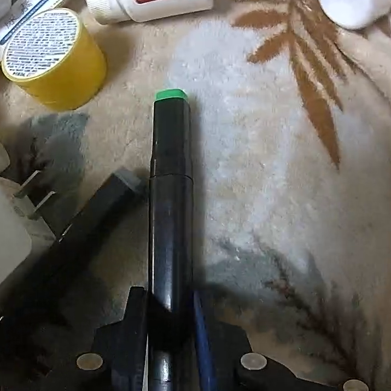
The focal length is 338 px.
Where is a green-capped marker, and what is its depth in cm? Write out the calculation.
Location: (169, 211)
Opposite edges: (148, 274), (193, 274)
Apparent span = 193 - 148 = 45 px
True span ≈ 1.6 cm
Distance = focal length * true span / apparent span = 338 * 1.6 / 45 = 12.0 cm
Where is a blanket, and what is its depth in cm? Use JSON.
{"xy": [363, 189], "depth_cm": 11.7}
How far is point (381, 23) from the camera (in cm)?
10.8
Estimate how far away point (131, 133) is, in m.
0.140
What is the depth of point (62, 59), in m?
0.117
